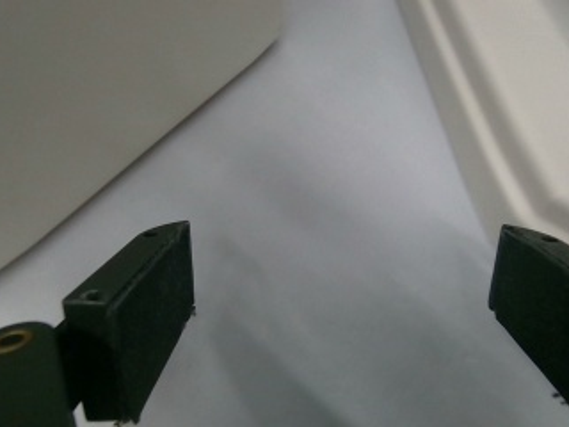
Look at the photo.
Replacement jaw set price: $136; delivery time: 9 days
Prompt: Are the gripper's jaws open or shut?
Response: Open

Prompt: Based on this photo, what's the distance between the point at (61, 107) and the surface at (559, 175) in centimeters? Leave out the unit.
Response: 14.0

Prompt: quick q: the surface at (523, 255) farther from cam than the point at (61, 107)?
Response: Nope

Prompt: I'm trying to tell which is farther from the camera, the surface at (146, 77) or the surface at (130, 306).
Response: surface at (146, 77)

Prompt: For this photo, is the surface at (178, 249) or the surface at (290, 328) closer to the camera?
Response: surface at (178, 249)

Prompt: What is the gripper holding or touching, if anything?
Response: Nothing that can be seen

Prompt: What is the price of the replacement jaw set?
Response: $136

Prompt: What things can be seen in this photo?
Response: Two dark gripper jaws, a pale grey surface, a smooth beige object at the upper left and an off-white object with a raised edge at the right.

